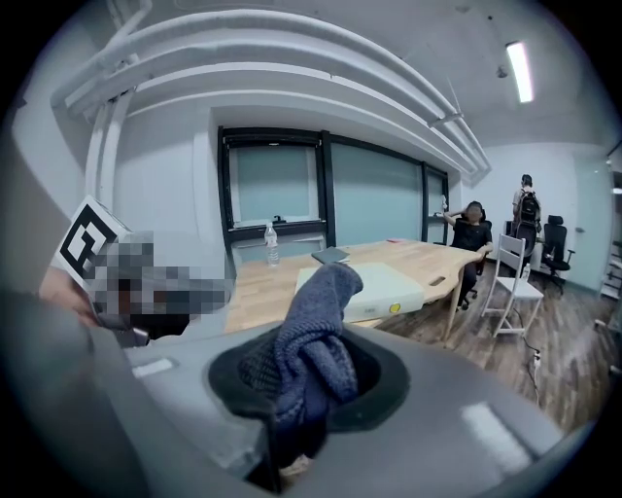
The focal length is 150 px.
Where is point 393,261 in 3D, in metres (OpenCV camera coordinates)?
(0.432, 0.073, 0.709)

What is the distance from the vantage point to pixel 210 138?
73.6cm

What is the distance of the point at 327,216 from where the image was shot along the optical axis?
1.345 meters

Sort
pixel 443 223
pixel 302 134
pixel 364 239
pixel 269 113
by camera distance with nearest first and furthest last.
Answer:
pixel 269 113
pixel 302 134
pixel 364 239
pixel 443 223

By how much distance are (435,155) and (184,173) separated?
9.154ft

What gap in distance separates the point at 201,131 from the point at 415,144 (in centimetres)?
208.8

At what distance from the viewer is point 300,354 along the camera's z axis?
64 millimetres

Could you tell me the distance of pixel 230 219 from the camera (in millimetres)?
1098

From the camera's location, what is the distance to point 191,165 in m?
0.699

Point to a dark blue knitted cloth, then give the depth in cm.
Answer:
[313,331], 6.8 cm

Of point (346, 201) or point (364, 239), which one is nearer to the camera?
point (346, 201)

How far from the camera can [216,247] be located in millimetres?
860

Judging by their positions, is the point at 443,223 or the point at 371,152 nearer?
the point at 371,152

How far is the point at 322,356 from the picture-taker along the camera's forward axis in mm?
62

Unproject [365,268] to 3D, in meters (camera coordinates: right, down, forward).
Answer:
(0.186, 0.073, 0.475)

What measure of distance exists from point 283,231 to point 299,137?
2.876 feet

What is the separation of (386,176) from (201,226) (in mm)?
1982

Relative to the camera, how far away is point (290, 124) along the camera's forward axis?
3.428 ft
